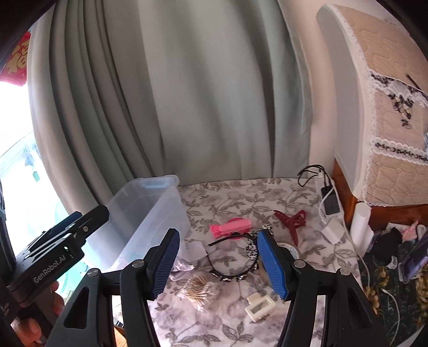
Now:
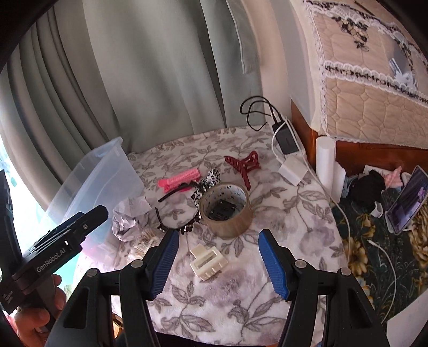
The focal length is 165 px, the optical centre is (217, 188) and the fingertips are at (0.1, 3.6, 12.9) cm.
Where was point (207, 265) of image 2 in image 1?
[262, 311]
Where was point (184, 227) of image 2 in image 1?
[239, 276]
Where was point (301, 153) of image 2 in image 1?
[341, 215]
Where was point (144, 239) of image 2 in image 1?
[198, 282]
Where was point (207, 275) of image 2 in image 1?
[259, 318]
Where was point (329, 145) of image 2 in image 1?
[366, 214]
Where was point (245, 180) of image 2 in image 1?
[294, 237]
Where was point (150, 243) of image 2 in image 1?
[206, 288]
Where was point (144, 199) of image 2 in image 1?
[200, 245]
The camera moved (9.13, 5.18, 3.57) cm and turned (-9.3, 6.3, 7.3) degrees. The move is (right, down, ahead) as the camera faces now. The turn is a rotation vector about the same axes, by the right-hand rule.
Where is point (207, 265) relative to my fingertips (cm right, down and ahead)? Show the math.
Match in image 1: (262, 311)
Lens distortion: too large to triangulate
Estimated depth ≈ 22.6 cm
Right of the camera ≈ -1.4 cm
Down from the camera ≈ 11.5 cm
From the fingertips = (right, down, depth) − fingertips = (-1.4, 11.5, 22.6) − (0.1, 3.6, 12.9) = (-1.5, 7.9, 9.7) cm
Between the fingers? no
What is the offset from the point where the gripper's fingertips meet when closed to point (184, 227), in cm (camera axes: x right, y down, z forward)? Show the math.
Match in image 1: (239, 276)
Lens distortion: too large to triangulate
Estimated depth ≈ 29.6 cm
Right of the camera ≈ -6.1 cm
Down from the camera ≈ 7.3 cm
From the fingertips = (right, down, depth) − fingertips = (-6.1, 7.3, 29.6) − (0.1, 3.6, 12.9) = (-6.2, 3.7, 16.7) cm
Between the fingers? no
